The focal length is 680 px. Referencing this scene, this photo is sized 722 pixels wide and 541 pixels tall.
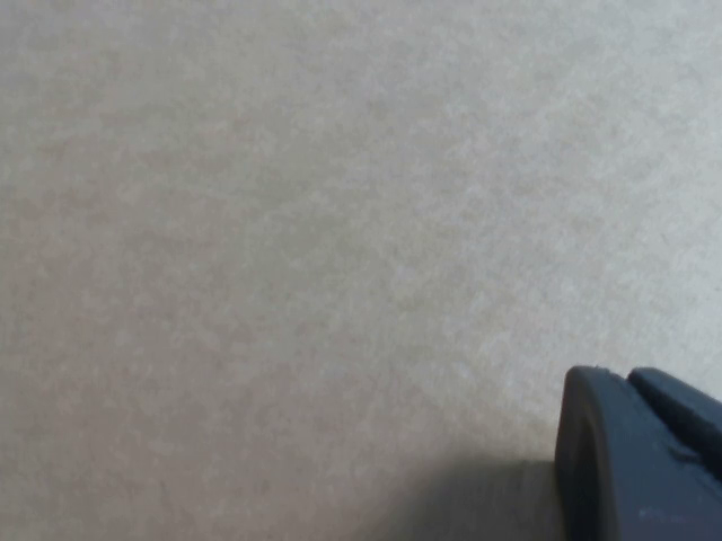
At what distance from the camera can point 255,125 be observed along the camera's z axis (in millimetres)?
135

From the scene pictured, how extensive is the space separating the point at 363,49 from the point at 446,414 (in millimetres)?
87

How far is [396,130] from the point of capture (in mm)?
139

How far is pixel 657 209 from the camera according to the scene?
0.137m

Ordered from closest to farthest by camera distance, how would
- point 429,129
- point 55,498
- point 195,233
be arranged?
point 55,498 < point 195,233 < point 429,129

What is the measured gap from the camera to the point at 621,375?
113 millimetres

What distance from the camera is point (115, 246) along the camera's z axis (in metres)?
0.116

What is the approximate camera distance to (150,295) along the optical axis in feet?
0.365

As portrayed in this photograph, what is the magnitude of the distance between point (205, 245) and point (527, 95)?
0.259ft

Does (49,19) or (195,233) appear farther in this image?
(49,19)

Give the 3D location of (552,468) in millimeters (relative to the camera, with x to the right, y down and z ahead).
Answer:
(28, 28, 103)

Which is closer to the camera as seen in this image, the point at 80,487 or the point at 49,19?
the point at 80,487

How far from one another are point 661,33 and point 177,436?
0.150 meters

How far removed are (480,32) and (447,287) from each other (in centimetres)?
7.4

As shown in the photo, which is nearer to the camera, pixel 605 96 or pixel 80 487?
pixel 80 487

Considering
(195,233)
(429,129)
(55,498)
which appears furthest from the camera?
(429,129)

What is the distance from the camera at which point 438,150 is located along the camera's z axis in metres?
0.137

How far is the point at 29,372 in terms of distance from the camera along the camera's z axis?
0.102 m

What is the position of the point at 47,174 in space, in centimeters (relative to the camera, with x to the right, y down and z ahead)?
(-5.7, -1.9, 12.4)

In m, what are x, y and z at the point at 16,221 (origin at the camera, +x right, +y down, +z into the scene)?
(-0.059, -0.009, 0.118)

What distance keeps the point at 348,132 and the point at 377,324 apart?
0.146 feet

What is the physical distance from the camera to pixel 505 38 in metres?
0.161

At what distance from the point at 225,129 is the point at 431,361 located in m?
0.062
